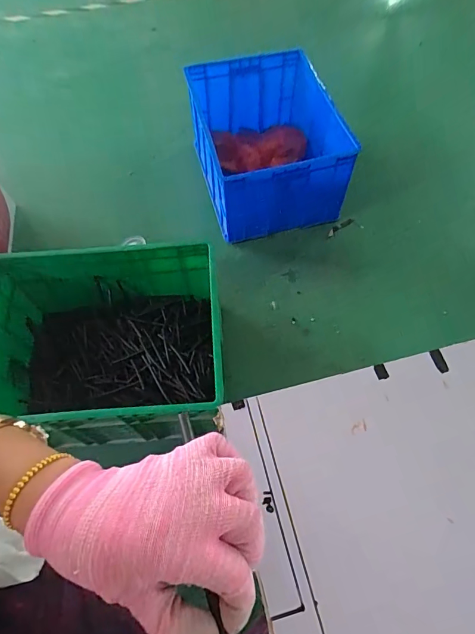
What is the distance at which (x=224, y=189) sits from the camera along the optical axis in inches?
44.28

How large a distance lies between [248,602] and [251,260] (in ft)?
3.534

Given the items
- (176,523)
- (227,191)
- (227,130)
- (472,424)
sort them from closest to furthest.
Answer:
(176,523)
(472,424)
(227,191)
(227,130)

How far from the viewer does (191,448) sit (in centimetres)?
24.5

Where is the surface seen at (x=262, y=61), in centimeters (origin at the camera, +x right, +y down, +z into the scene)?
(8.0, -80.7, 124.6)

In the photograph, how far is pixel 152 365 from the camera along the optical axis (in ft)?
3.298

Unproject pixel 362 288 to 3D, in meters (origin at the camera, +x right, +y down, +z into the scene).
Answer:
(0.367, -0.082, 1.136)

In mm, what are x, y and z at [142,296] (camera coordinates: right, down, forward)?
(-266, -56, 1093)

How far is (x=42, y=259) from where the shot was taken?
0.952m

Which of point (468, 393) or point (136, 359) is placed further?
point (136, 359)

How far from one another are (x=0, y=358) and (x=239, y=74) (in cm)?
110.3

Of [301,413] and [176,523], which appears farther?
[301,413]

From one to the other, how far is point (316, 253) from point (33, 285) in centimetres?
82.0

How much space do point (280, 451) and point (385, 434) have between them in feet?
0.489

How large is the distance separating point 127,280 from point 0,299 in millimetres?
297

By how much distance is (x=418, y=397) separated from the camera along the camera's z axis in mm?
531

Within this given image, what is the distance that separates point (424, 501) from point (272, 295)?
73.3 centimetres

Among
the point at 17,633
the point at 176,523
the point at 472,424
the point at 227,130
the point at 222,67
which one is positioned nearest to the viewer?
the point at 176,523

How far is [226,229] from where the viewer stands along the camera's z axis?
125.2 cm

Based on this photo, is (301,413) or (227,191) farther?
(227,191)

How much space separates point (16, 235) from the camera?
1.362 m

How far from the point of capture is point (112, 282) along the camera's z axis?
3.428ft

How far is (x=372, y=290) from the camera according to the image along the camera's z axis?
1128 millimetres
